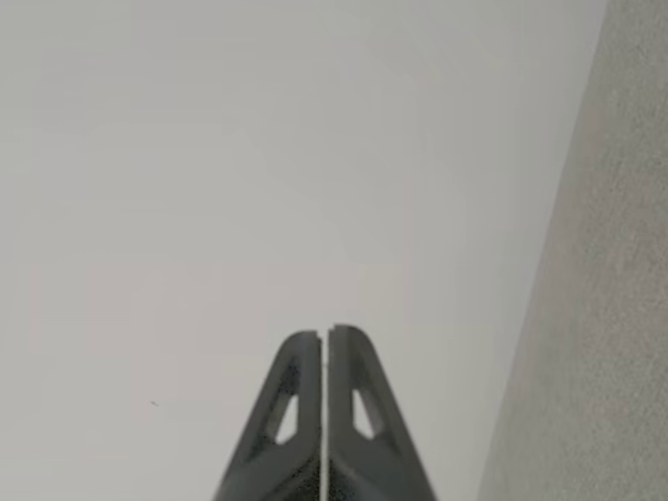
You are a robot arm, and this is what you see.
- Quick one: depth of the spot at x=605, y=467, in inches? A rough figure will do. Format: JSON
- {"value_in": 13}
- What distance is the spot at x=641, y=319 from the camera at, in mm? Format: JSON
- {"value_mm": 296}
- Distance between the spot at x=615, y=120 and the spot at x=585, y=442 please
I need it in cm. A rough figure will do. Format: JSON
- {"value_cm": 16}
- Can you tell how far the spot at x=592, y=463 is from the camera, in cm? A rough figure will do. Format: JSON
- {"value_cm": 35}
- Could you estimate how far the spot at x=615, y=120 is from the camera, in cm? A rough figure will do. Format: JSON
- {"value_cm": 34}
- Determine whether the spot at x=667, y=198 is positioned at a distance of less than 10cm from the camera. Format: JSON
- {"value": false}
